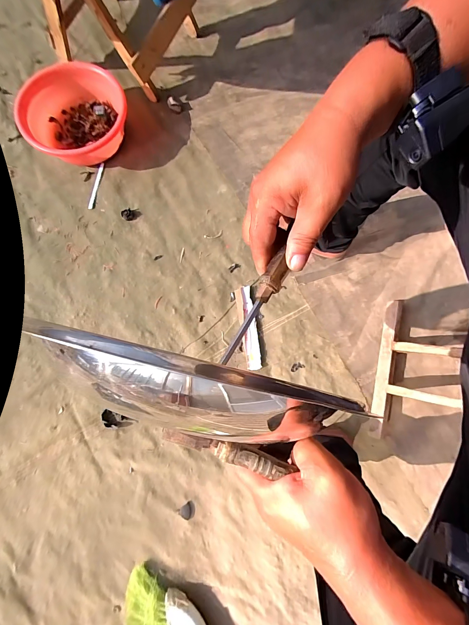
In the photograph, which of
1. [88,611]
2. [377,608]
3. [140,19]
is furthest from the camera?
[140,19]

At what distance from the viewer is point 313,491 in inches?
8.14

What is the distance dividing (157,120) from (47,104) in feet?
0.912

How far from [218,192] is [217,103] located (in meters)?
0.273

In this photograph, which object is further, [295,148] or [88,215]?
[88,215]

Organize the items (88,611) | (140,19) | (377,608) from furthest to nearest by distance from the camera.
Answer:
(140,19) → (88,611) → (377,608)

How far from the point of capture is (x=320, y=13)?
82.7 cm

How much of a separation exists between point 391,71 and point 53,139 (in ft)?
2.788

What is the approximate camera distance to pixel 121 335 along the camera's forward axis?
679 mm

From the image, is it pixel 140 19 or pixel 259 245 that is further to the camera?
pixel 140 19

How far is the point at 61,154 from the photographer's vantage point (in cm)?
64.8

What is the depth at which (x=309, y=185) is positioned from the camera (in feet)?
0.701

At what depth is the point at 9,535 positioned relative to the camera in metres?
0.588

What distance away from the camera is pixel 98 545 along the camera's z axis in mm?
597

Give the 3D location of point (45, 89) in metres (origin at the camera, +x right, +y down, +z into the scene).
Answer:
(-0.471, -0.555, 0.691)

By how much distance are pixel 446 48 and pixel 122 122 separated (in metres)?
0.749

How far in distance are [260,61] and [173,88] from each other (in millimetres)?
270

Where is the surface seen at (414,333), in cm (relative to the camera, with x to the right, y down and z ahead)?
(44.6, 5.3, 68.8)

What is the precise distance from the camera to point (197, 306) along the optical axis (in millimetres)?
697

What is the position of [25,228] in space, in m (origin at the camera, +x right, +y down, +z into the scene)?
(-0.535, -0.216, 0.710)

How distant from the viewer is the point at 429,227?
0.736 m

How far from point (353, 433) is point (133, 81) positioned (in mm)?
1130

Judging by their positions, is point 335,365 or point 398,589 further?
point 335,365
